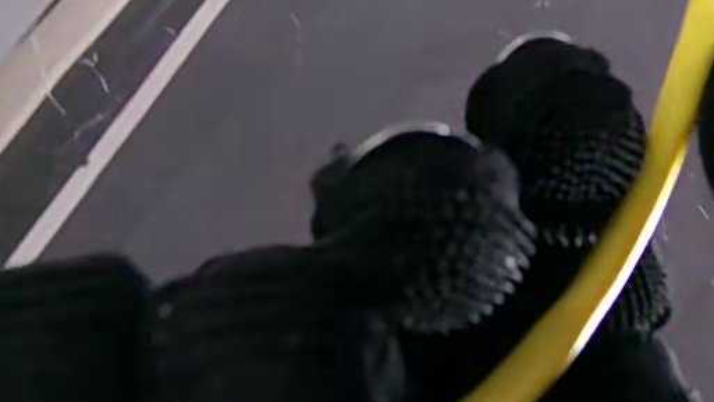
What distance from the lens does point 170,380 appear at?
2.77 inches

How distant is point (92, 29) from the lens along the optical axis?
56.0cm

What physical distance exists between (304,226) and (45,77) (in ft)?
0.661

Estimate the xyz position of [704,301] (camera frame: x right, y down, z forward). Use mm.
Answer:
(259, 75, 549)

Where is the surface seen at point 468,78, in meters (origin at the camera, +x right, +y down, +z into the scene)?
(0.090, -0.098, 0.595)

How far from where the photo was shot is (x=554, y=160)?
98 millimetres

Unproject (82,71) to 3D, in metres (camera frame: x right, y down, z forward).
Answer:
(-0.188, -0.092, 0.550)

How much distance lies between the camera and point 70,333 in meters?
0.074

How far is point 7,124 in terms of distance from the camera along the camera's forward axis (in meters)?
0.523

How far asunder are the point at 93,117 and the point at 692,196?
1.475 ft

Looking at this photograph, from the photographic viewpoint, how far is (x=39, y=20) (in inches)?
21.12

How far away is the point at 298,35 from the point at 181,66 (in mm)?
90

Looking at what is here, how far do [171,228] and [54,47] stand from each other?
0.151 m

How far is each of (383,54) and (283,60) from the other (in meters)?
0.078

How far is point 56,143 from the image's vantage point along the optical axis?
0.530m

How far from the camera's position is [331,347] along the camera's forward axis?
7.0 cm

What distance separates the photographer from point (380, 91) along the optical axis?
582 mm
